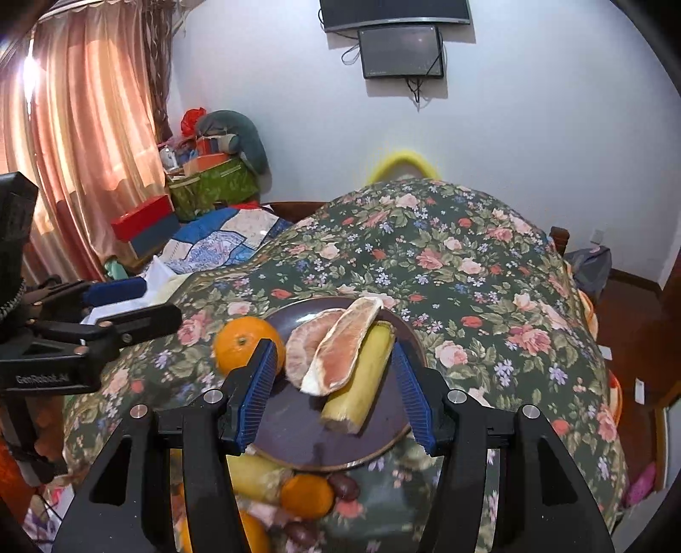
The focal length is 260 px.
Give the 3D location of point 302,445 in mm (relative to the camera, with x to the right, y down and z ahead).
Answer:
(-25, 136, 189)

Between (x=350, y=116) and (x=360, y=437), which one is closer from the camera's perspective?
(x=360, y=437)

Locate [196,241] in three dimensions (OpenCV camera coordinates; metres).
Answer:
(-0.509, -0.153, 0.886)

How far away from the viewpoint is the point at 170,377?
247 millimetres

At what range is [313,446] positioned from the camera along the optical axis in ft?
0.617

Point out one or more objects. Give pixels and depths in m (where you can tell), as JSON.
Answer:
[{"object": "dark round plate", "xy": [298, 434], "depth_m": 0.199}, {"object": "curtain", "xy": [85, 128]}]

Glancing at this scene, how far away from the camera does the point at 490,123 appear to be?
939 millimetres

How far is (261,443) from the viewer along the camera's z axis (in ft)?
0.610

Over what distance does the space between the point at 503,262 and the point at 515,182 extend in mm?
1087

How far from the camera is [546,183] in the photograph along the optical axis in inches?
37.94

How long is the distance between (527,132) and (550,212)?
1.490 feet

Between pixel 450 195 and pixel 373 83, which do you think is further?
pixel 373 83

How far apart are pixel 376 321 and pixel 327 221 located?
16.01 inches

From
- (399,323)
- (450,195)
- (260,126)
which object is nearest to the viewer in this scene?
(399,323)

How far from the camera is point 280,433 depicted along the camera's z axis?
0.200m

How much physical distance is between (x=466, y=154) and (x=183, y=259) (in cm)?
136.4

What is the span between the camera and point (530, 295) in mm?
287

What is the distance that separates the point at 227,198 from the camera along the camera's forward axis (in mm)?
1466
